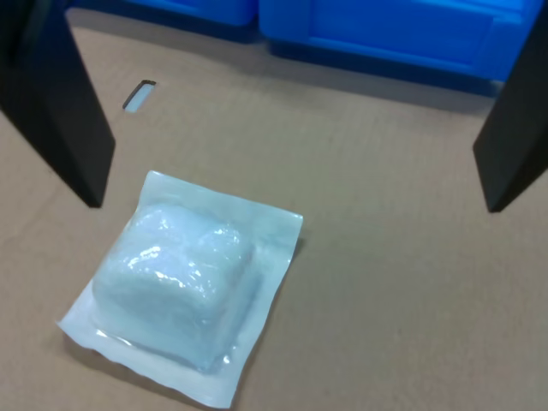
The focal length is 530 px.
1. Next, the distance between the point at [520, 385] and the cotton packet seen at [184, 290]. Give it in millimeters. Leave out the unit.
128
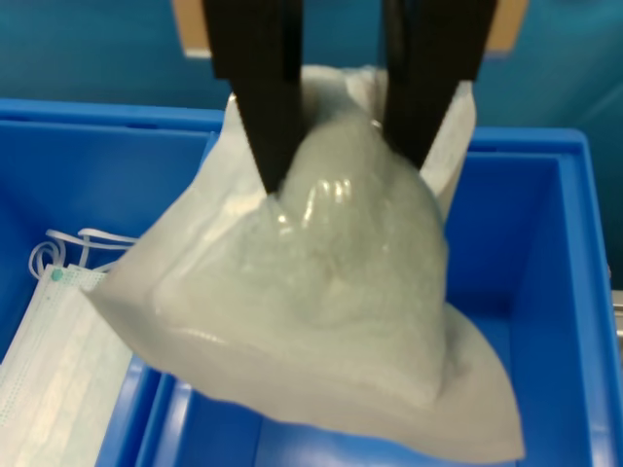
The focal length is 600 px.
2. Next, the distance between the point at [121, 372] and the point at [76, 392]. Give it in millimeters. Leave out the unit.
24
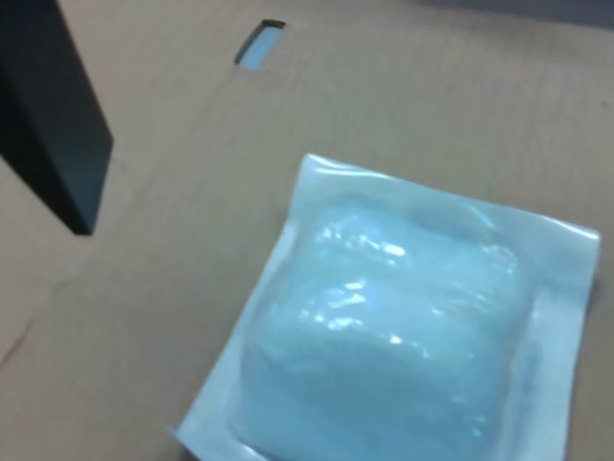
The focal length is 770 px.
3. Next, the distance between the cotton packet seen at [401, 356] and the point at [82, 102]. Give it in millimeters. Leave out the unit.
65
